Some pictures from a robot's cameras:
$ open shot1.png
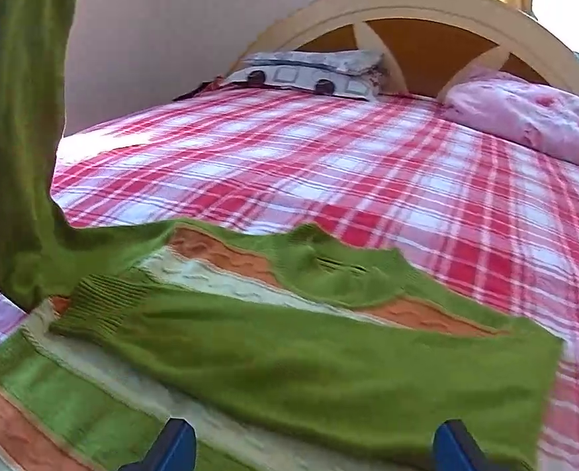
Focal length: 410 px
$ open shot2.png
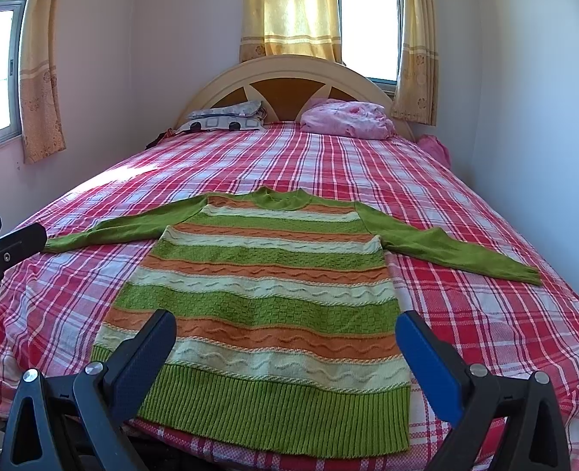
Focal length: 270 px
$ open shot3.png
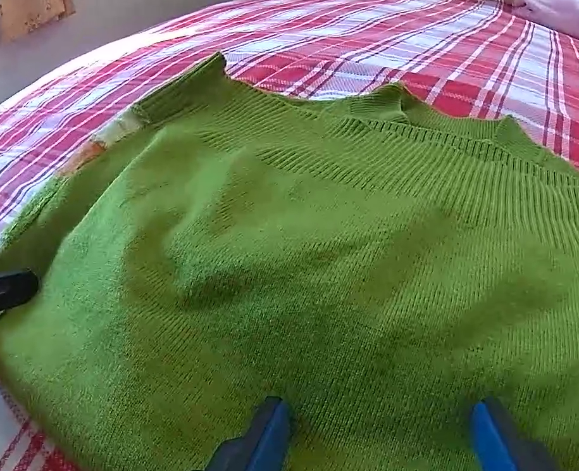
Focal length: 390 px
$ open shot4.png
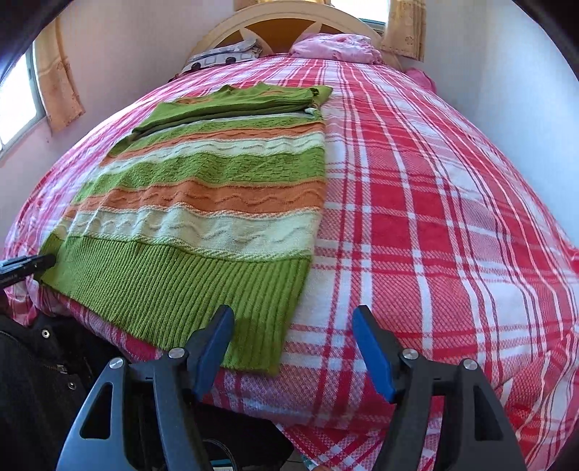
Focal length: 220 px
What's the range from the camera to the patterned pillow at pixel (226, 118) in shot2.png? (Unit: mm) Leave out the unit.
1617

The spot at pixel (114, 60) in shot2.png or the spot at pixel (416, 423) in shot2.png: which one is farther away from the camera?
spot at pixel (114, 60) in shot2.png

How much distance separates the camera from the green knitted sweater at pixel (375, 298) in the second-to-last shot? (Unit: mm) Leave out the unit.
122

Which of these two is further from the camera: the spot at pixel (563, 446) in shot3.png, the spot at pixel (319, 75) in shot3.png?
spot at pixel (319, 75) in shot3.png

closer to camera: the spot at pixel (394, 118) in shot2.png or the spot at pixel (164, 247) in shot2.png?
spot at pixel (164, 247) in shot2.png

